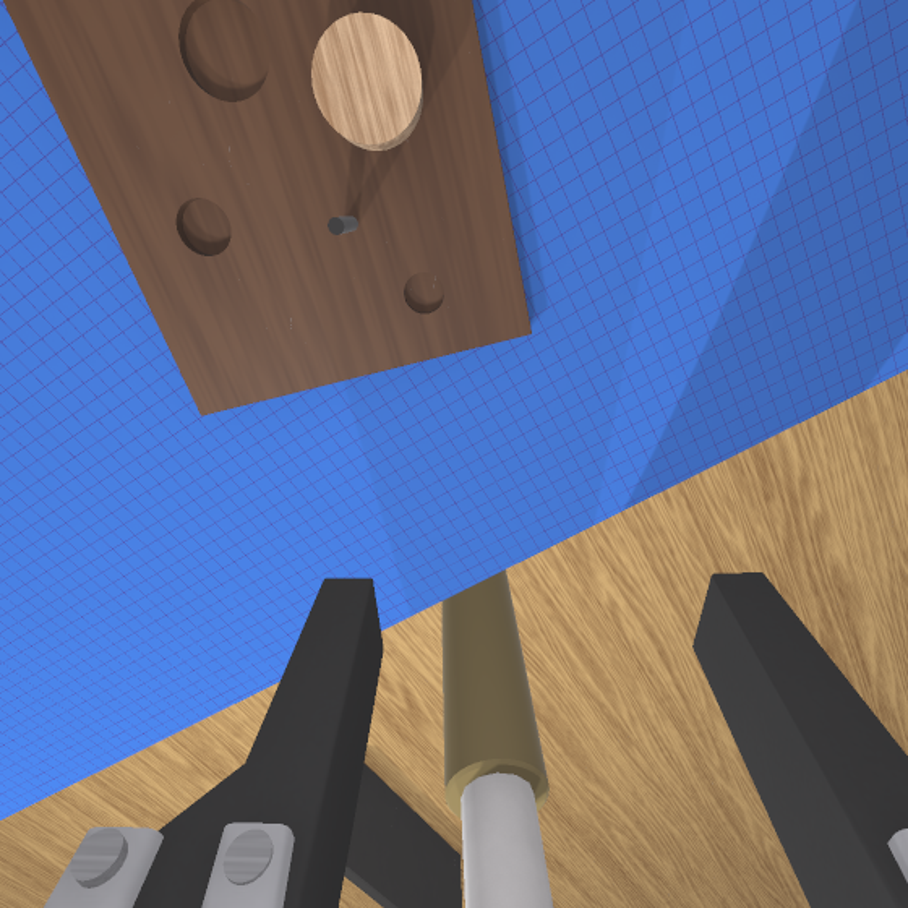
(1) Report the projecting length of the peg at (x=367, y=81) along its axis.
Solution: approx. 3 centimetres
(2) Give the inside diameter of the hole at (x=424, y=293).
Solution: approx. 2 centimetres
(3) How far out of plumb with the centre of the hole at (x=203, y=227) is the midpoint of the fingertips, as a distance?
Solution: approx. 14 centimetres
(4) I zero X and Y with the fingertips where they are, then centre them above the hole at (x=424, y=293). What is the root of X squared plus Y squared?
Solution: approx. 3 centimetres
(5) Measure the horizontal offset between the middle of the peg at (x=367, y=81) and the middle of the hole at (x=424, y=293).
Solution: approx. 9 centimetres
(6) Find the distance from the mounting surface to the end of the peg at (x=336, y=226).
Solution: approx. 5 centimetres
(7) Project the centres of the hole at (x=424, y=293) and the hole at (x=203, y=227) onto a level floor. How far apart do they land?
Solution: approx. 11 centimetres
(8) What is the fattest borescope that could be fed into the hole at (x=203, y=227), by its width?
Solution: approx. 3 centimetres
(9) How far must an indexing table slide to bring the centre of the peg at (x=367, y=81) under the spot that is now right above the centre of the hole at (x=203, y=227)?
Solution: approx. 10 centimetres
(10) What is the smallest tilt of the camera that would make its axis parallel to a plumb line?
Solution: approx. 25 deg
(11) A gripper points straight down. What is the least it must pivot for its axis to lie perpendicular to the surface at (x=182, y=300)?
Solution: approx. 0 deg
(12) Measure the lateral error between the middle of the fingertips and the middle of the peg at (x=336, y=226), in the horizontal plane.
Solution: approx. 8 centimetres
